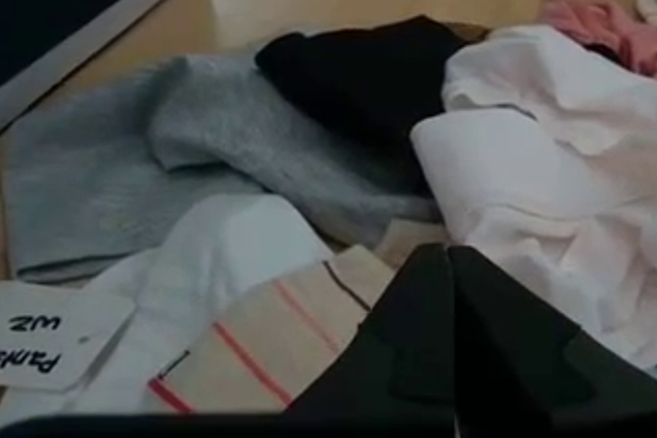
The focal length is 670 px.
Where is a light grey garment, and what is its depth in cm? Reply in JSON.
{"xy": [187, 134], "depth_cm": 24.8}
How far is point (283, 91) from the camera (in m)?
0.26
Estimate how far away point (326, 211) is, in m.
0.23
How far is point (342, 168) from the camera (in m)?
0.25
